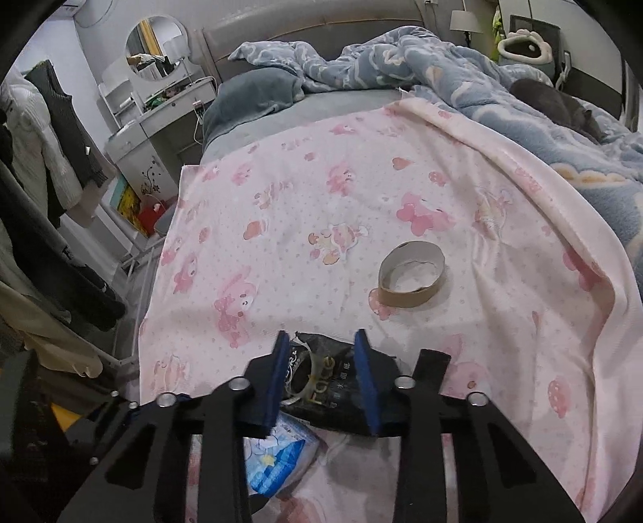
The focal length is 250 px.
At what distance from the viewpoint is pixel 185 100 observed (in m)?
1.02

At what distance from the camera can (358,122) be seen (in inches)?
16.94

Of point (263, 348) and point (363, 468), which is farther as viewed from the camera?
point (263, 348)

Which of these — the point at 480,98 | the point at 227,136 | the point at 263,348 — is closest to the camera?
the point at 263,348

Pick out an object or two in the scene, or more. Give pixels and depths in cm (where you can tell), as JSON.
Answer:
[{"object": "white dresser", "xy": [160, 116], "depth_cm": 101.4}, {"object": "large bed", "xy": [305, 99], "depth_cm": 72.3}, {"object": "rack", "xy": [99, 352]}]

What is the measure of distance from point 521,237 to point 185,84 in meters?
1.75

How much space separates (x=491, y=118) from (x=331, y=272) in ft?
0.93

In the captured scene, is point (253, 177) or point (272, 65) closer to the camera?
point (253, 177)

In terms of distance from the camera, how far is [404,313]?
16.9 cm

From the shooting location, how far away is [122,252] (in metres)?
1.07

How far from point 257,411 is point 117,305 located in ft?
2.19

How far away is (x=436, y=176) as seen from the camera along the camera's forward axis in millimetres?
259

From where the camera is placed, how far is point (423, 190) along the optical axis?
0.25m

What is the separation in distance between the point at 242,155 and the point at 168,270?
0.944 feet

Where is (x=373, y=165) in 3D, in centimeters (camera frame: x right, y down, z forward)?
(6.9, -12.8, 31.0)

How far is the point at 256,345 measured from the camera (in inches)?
7.17

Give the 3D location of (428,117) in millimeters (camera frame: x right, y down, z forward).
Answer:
(148, -201, 281)

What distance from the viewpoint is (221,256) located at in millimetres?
263
